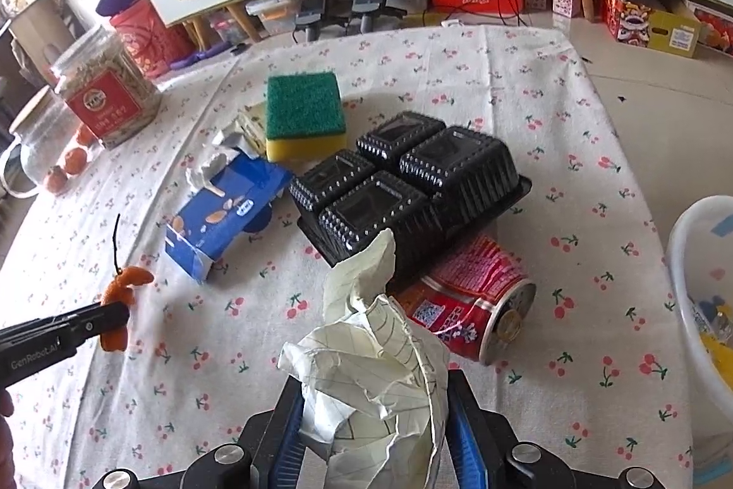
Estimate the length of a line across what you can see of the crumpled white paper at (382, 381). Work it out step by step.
Physical size ≈ 4.1 cm
Endpoints: (304, 400), (448, 365)
Size in the image = √((448 − 304)² + (400 − 365)²) = 148 px
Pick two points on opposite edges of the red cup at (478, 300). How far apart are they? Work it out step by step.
Physical size ≈ 5.4 cm
Endpoints: (434, 266), (518, 332)
Size in the image = √((518 − 434)² + (332 − 266)²) = 107 px
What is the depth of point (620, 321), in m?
0.19
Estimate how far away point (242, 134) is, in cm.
31.2
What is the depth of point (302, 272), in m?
0.25
